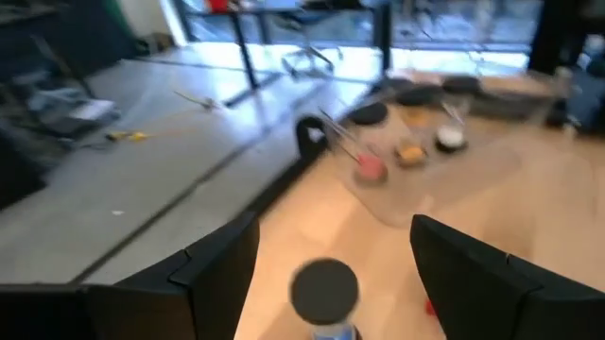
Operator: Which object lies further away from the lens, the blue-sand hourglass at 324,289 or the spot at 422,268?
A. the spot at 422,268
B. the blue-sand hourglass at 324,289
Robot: B
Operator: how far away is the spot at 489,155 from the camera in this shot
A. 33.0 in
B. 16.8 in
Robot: B
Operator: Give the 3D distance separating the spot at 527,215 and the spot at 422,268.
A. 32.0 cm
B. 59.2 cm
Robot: A
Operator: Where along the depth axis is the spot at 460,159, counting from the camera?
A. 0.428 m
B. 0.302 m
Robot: A
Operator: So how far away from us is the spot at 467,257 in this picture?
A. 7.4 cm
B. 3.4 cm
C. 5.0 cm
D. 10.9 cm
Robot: A
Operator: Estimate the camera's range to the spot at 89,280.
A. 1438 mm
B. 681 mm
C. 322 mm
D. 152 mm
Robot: A
